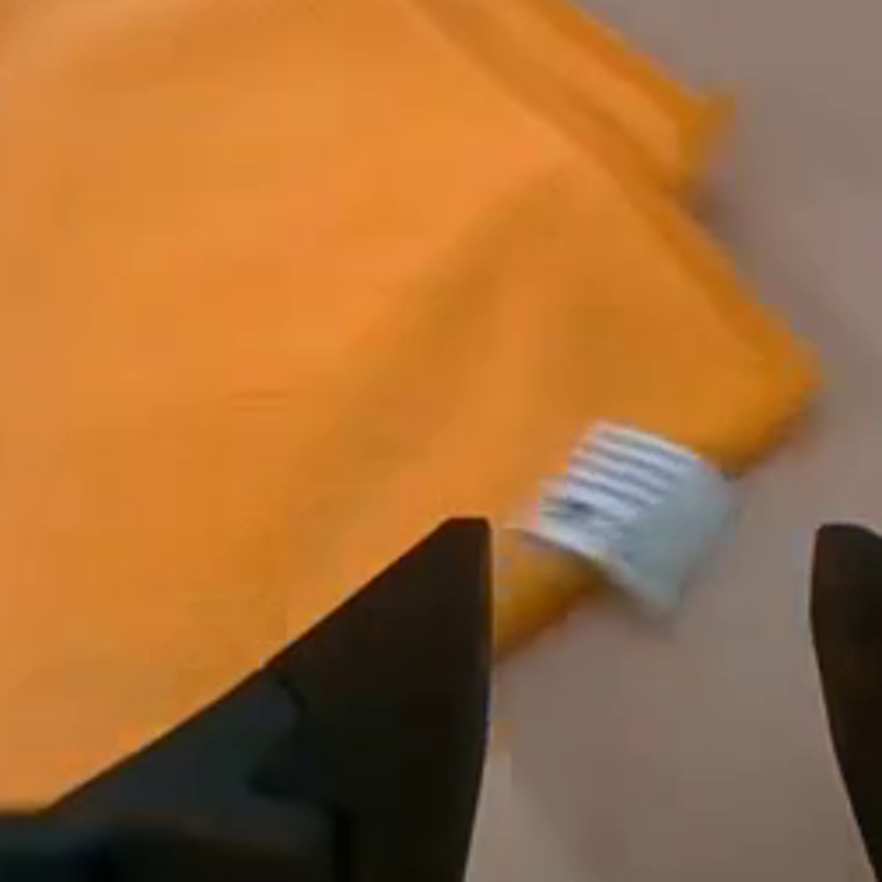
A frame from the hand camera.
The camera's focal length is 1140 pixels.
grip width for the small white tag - 0.023 m
